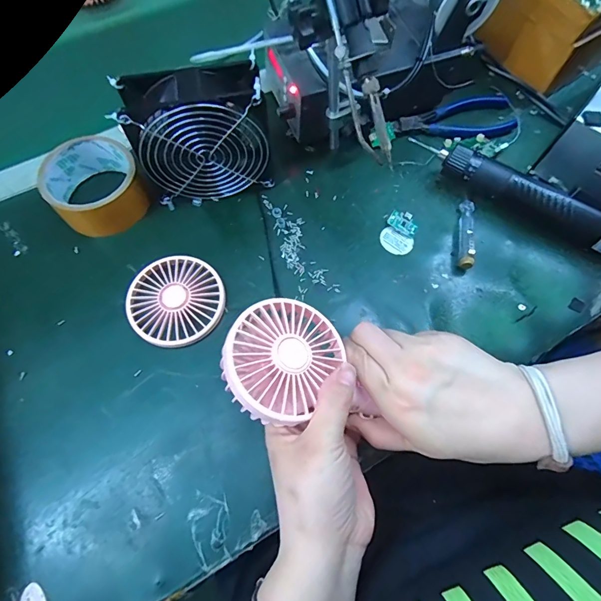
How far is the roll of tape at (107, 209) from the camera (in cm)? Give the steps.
Edge pixels: (73, 139), (109, 236)
Actual size parallel to the image plane ≈ 10.3 cm
Size in the image = √((109 - 73)² + (236 - 139)²) = 103 px
Focal length ≈ 390 px
Depth = focal length · actual size / size in the image = 390 · 10.3 / 103 = 39.0 cm
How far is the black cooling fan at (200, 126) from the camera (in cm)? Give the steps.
Edge pixels: (106, 118), (264, 99)
Actual size parallel to the image plane ≈ 15.0 cm
Size in the image = √((264 - 106)² + (118 - 99)²) = 159 px
Depth = focal length · actual size / size in the image = 390 · 15.0 / 159 = 36.8 cm
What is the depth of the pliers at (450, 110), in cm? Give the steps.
Edge pixels: (395, 132), (516, 119)
Actual size parallel to the image plane ≈ 14.0 cm
Size in the image = √((516 - 395)² + (132 - 119)²) = 122 px
Depth = focal length · actual size / size in the image = 390 · 14.0 / 122 = 44.8 cm
